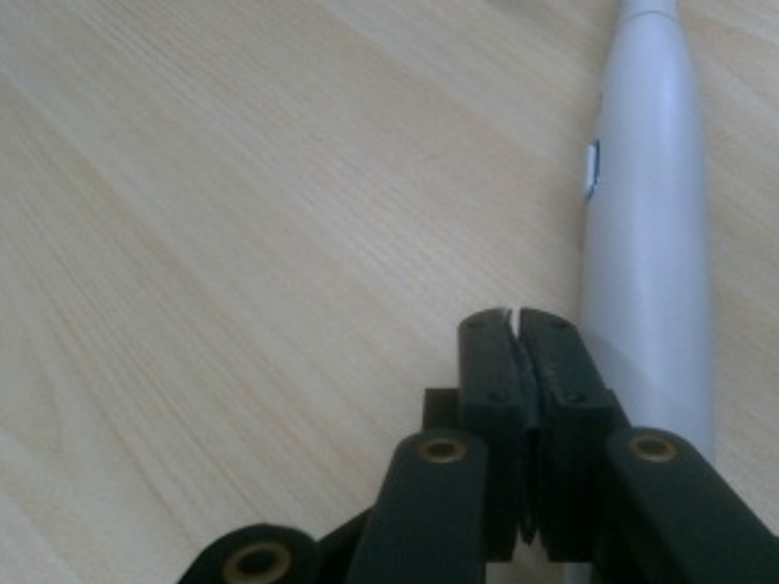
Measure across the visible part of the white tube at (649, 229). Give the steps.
Real size: about 2.5 cm
Edges: (587, 229), (703, 229)
Size in the image = 703 - 587 = 116 px
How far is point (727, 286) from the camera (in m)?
0.131
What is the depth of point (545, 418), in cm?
7.9
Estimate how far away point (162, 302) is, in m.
0.140
